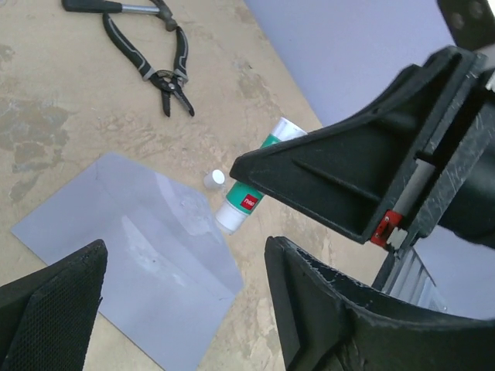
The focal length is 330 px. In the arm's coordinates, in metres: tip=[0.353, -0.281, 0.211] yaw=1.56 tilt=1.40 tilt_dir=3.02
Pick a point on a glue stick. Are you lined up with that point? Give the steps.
Glue stick: at (244, 197)
Where the gripper would land if lowered vertically: (77, 308)
Offset right in the image ≈ 0.043 m
Offset up in the image ≈ 0.041 m
Image right, in the arm's axes = (cos(yaw), sin(yaw)) = (cos(1.56), sin(1.56)) = (0.011, 1.000)
Image up, in the arm's axes = (-sin(yaw), cos(yaw)) = (-1.000, 0.011)
Move = offset right × image right + offset up × image up = 0.043 × (0.011, 1.000) + 0.041 × (-1.000, 0.011) = (-0.041, 0.043) m
Target = tip + move = (0.353, -0.281) + (-0.041, 0.043) = (0.312, -0.238) m
Distance to move = √((-0.041)² + 0.043²) = 0.059 m
Lined up (within 0.02 m)? 0.059 ≥ 0.02, so no
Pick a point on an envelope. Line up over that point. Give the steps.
Envelope: at (173, 281)
Where the gripper would land if lowered vertically: (77, 308)
Offset right in the image ≈ 0.093 m
Offset up in the image ≈ 0.037 m
Image right, in the arm's axes = (cos(yaw), sin(yaw)) = (cos(1.56), sin(1.56)) = (0.011, 1.000)
Image up, in the arm's axes = (-sin(yaw), cos(yaw)) = (-1.000, 0.011)
Move = offset right × image right + offset up × image up = 0.093 × (0.011, 1.000) + 0.037 × (-1.000, 0.011) = (-0.036, 0.093) m
Target = tip + move = (0.353, -0.281) + (-0.036, 0.093) = (0.317, -0.188) m
Distance to move = √((-0.036)² + 0.093²) = 0.100 m
Already lined up (within 0.02 m)? 0.100 ≥ 0.02, so no
